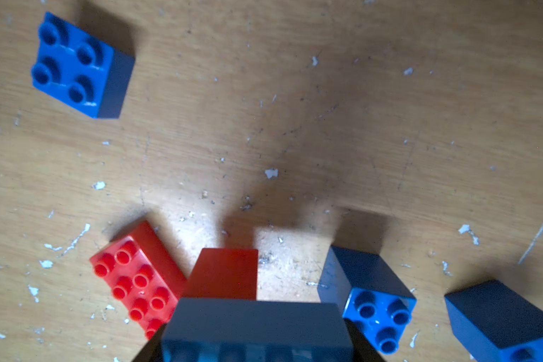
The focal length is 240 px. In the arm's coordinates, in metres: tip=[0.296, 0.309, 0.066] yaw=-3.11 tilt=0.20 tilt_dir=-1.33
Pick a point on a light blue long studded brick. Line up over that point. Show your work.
Light blue long studded brick: pixel (254, 356)
Spot straight below the gripper: (248, 335)
Offset right in the image ≈ 0.002 m
Offset up in the image ≈ 0.014 m, after correcting for the viewing angle (in raw pixels, the point is below the landing spot)
Image right, in the arm's axes = (cos(yaw), sin(yaw)) = (cos(-3.11), sin(-3.11)) = (-1.000, -0.032)
Image up, in the arm's axes = (-sin(yaw), cos(yaw)) = (0.032, -1.000)
Move = offset right · image right + offset up · image up = 0.002 · (-1.000, -0.032) + 0.014 · (0.032, -1.000) = (-0.002, -0.014) m
Target = tip + move = (0.296, 0.309) + (-0.002, -0.014) = (0.294, 0.295) m
Distance to move = √((-0.002)² + (-0.014)²) = 0.014 m
Lined up before moving (within 0.02 m)? 0.014 < 0.02, so yes
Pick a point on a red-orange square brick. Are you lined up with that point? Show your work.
Red-orange square brick: pixel (136, 266)
Spot straight below the gripper: (248, 335)
Offset right in the image ≈ -0.066 m
Offset up in the image ≈ 0.003 m
Image right, in the arm's axes = (cos(yaw), sin(yaw)) = (cos(-3.11), sin(-3.11)) = (-1.000, -0.032)
Image up, in the arm's axes = (-sin(yaw), cos(yaw)) = (0.032, -1.000)
Move = offset right · image right + offset up · image up = -0.066 · (-1.000, -0.032) + 0.003 · (0.032, -1.000) = (0.066, -0.001) m
Target = tip + move = (0.296, 0.309) + (0.066, -0.001) = (0.362, 0.308) m
Distance to move = √(0.066² + (-0.001)²) = 0.066 m
Lined up (within 0.02 m)? 0.066 ≥ 0.02, so no
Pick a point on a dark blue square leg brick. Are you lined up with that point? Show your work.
Dark blue square leg brick: pixel (82, 71)
Spot straight below the gripper: (248, 335)
Offset right in the image ≈ -0.078 m
Offset up in the image ≈ 0.098 m
Image right, in the arm's axes = (cos(yaw), sin(yaw)) = (cos(-3.11), sin(-3.11)) = (-1.000, -0.032)
Image up, in the arm's axes = (-sin(yaw), cos(yaw)) = (0.032, -1.000)
Move = offset right · image right + offset up · image up = -0.078 · (-1.000, -0.032) + 0.098 · (0.032, -1.000) = (0.081, -0.096) m
Target = tip + move = (0.296, 0.309) + (0.081, -0.096) = (0.377, 0.213) m
Distance to move = √(0.081² + (-0.096)²) = 0.126 m
Lined up (within 0.02 m)? 0.126 ≥ 0.02, so no
